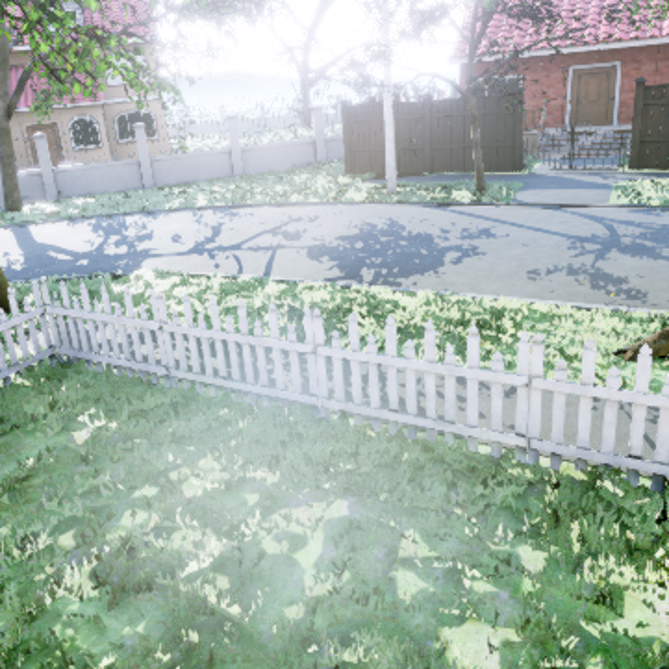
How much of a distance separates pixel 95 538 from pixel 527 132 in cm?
2198

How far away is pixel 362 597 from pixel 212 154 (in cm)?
2218

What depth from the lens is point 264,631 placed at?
3.82 meters

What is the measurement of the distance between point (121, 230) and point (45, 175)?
320 inches

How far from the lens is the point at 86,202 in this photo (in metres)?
20.0

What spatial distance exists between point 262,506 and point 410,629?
5.10 feet

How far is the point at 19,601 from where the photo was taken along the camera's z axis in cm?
409

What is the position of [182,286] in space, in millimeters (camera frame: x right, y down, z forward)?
(-2921, -953, 11078)

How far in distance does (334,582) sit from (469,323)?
16.0 ft

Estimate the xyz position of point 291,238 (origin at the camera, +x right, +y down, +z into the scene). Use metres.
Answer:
(-1.05, -2.34, 13.92)

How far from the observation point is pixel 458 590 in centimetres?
406

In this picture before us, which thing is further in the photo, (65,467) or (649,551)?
(65,467)

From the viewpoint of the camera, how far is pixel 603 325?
8.10 metres

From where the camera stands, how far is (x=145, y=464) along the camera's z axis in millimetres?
5491

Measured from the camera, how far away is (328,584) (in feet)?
13.6

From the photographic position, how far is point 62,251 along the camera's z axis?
1440 centimetres

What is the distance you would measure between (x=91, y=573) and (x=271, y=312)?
2.78 meters

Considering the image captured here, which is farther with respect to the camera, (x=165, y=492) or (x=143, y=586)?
(x=165, y=492)

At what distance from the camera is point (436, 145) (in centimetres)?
1980

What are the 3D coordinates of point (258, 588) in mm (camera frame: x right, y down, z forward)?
(-527, 1681, 4120)

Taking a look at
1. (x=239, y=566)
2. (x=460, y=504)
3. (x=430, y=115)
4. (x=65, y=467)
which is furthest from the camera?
(x=430, y=115)

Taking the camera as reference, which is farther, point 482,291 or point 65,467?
point 482,291

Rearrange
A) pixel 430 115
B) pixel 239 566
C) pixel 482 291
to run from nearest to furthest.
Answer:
pixel 239 566 < pixel 482 291 < pixel 430 115
